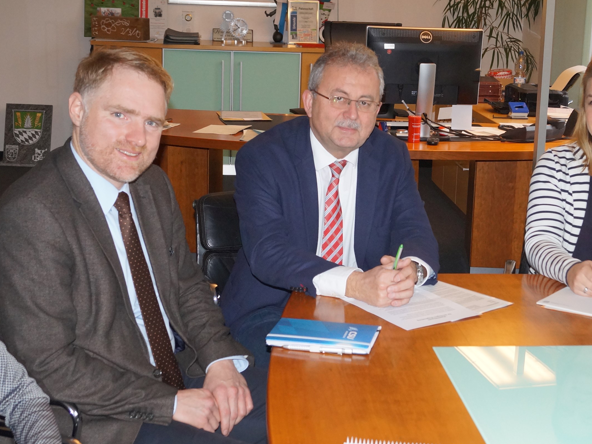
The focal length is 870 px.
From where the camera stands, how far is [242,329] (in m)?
2.46

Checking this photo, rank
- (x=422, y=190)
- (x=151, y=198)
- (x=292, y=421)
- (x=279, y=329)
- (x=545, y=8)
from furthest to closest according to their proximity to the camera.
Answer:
(x=422, y=190) > (x=545, y=8) > (x=151, y=198) > (x=279, y=329) > (x=292, y=421)

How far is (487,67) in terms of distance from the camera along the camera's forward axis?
26.2 feet

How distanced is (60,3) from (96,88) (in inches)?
237

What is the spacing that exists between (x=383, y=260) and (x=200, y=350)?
0.52m

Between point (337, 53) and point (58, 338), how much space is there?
1.18 meters

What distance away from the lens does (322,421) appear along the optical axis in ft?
4.85

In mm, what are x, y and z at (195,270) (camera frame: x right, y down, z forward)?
(-272, 132, 2368)

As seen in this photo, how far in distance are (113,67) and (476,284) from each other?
1.09 meters

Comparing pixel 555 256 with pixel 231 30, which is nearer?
pixel 555 256

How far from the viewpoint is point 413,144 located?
417 cm

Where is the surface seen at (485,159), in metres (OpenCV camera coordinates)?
(0.92, -0.30, 4.18)

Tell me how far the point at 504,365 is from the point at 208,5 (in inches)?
253

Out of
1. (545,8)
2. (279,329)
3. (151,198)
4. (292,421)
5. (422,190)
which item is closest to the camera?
(292,421)

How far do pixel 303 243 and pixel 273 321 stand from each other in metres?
0.24

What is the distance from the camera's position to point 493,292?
225 cm

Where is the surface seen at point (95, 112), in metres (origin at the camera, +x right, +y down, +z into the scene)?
(-0.45, -0.24, 2.00)

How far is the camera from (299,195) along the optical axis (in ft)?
8.19

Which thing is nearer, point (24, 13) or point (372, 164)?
point (372, 164)

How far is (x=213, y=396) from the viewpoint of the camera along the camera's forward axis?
2.01 m

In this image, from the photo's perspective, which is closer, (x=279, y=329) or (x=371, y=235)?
(x=279, y=329)

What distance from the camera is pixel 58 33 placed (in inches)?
302

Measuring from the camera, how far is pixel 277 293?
2443 millimetres
